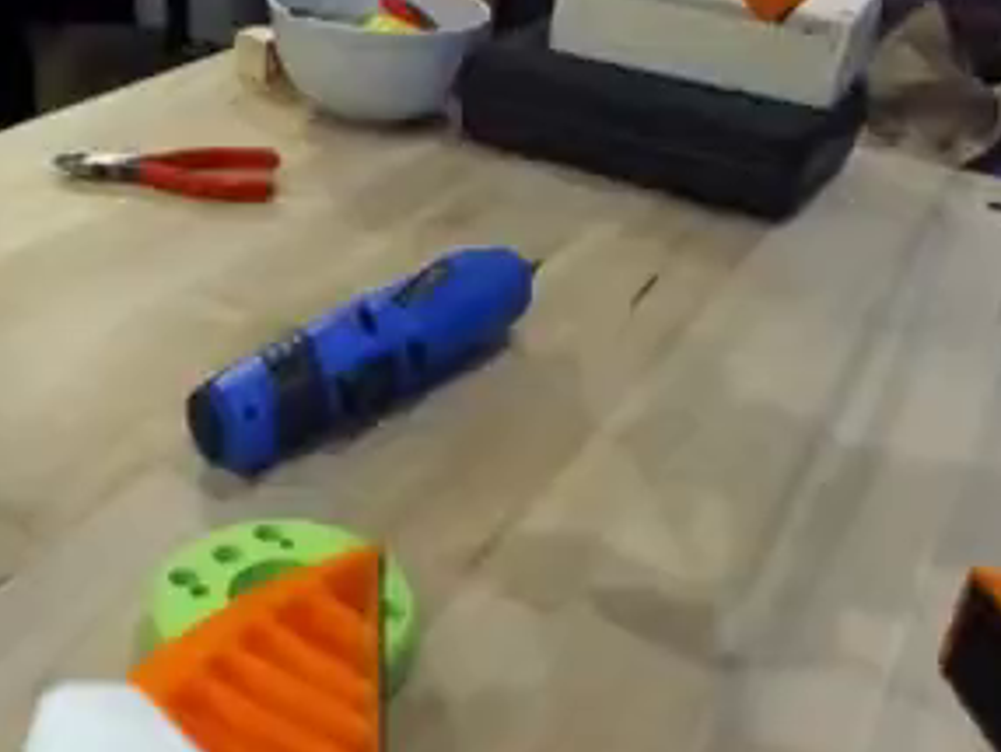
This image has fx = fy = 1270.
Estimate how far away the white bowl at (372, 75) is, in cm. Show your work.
Real size ≈ 12.7 cm
Edges: (278, 47), (470, 47)
Size in the image = 470 - 278 = 192 px
Distance = focal length × real size / size in the image = 1270 × 12.7 / 192 = 84.0 cm
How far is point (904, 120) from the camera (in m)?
1.017
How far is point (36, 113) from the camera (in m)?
2.696
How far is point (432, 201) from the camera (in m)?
0.773
